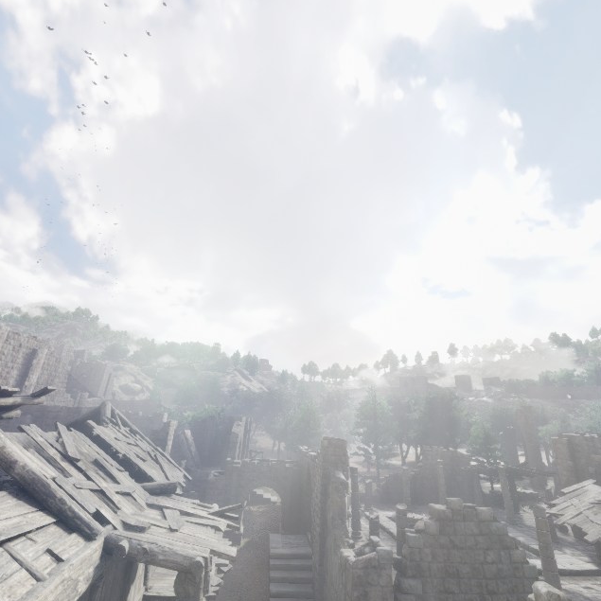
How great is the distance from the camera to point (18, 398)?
34.9 ft

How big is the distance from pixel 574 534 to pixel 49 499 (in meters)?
31.7

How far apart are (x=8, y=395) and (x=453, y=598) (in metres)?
16.5

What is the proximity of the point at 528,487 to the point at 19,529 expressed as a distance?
5213 cm

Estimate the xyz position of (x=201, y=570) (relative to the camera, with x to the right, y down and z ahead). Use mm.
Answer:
(-2444, 6673, 7444)

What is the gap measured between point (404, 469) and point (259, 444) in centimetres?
5315

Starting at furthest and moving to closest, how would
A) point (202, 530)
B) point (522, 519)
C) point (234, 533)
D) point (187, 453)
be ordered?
1. point (187, 453)
2. point (522, 519)
3. point (234, 533)
4. point (202, 530)

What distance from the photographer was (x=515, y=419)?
44.1 m

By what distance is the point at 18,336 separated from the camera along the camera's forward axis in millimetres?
27165

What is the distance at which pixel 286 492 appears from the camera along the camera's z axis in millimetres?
21294

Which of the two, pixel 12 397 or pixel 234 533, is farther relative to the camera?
pixel 234 533

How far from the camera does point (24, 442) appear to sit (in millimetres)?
8364

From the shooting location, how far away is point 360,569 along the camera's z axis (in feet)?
31.7

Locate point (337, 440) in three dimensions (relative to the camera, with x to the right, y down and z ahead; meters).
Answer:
(1.98, 7.54, 16.13)

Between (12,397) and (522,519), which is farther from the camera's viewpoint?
(522,519)

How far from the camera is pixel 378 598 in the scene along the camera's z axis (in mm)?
9494

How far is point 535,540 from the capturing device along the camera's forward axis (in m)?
19.4

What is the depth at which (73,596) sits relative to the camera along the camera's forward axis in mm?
5981

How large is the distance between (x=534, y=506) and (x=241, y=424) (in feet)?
97.4

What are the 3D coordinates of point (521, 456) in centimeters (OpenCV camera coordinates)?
(4975, 3535, 6781)

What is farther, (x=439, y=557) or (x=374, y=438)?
(x=374, y=438)

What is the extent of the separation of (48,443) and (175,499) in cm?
486

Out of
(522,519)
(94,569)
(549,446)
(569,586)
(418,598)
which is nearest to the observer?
(94,569)
